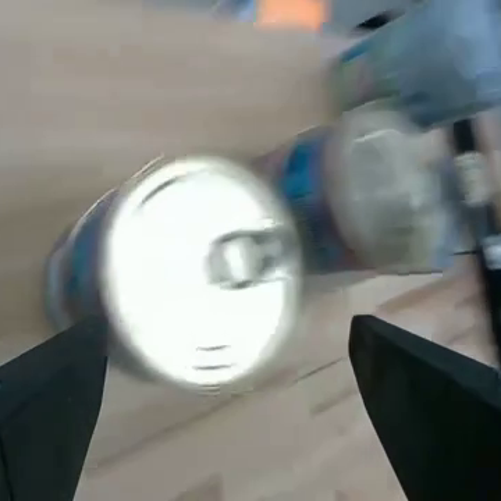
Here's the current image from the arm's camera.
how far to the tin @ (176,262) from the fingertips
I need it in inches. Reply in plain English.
Measured from the fingertips, the tin @ (176,262) is 1.8 inches away.
